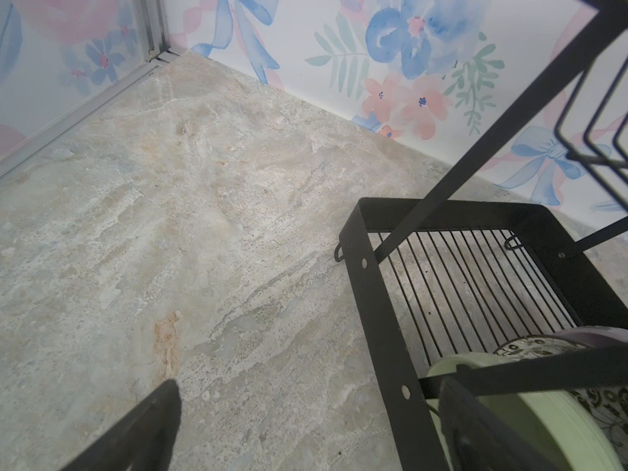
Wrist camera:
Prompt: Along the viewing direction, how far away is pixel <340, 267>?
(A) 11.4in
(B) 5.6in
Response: A

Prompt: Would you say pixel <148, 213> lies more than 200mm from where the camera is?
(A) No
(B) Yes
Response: B

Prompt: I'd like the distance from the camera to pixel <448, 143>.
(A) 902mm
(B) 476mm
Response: B

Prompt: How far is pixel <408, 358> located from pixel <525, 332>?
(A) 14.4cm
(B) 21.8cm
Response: B

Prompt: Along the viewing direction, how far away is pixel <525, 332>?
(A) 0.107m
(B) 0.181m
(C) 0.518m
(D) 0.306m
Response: D

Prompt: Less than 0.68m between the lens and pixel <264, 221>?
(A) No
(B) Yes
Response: B

